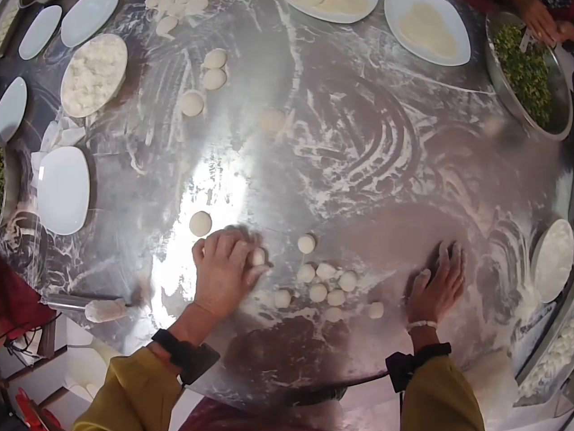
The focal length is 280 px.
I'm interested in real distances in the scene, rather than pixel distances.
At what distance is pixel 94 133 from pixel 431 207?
64.0 centimetres

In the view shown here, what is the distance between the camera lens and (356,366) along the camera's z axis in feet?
1.473

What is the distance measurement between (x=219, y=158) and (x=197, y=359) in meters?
0.312

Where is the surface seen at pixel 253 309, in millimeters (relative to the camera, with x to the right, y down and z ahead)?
(-53, 158, 443)

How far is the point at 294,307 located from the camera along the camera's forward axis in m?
0.439

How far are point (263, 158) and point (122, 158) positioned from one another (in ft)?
0.861

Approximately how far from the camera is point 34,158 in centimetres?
43.4

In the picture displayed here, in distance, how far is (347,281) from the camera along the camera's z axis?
16.57 inches

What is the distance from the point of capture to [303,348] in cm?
44.6

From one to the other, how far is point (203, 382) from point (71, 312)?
342mm

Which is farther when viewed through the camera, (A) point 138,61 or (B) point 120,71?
(A) point 138,61

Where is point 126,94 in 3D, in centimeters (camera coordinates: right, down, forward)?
(-29.8, -22.9, 42.0)

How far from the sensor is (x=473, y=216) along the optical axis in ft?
1.392

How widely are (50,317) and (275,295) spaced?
3.040ft

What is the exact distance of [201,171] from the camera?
42.9cm

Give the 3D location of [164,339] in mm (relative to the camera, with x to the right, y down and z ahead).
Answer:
(-160, 171, 321)

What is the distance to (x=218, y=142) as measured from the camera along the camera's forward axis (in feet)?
1.398

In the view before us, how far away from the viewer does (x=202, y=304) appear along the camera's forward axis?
1.208ft

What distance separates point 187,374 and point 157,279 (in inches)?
7.16
